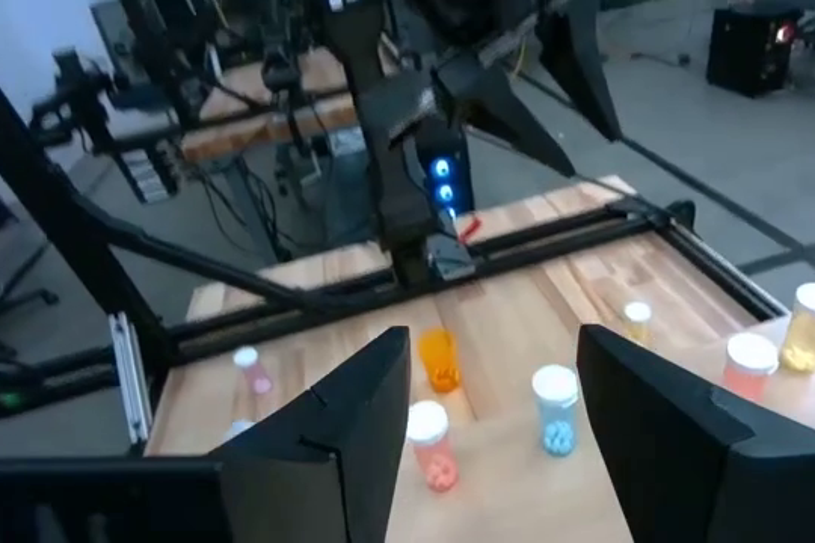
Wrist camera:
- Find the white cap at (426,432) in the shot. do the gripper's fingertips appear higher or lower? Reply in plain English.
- The gripper's fingertips are higher in the shot.
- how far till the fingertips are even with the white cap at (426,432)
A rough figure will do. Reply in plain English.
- Along the tool axis, the white cap at (426,432) sits beyond the tool tip by 133 millimetres.
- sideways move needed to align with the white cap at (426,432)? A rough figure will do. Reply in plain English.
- With respect to the gripper tips, the lateral displacement of the white cap at (426,432) is 29 millimetres left.
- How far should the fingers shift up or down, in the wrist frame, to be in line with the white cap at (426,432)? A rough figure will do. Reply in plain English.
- Relative to where the jaws point in the wrist view, the white cap at (426,432) is 130 millimetres down.
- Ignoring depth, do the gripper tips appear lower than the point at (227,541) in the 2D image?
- No.
